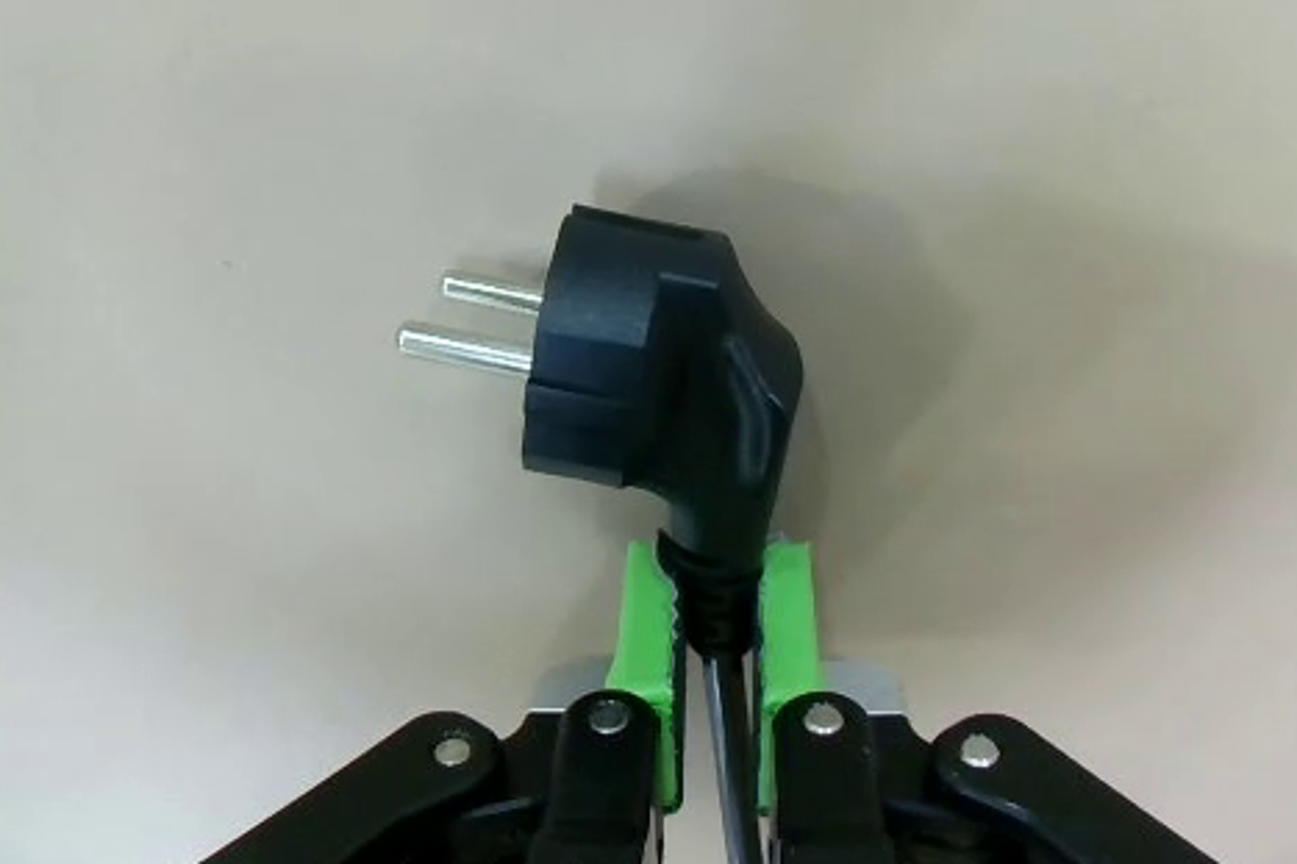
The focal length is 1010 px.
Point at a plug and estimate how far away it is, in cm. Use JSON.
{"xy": [662, 376], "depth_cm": 11.5}
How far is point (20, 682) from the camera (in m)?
0.195
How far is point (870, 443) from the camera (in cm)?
15.5
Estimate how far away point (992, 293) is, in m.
0.145
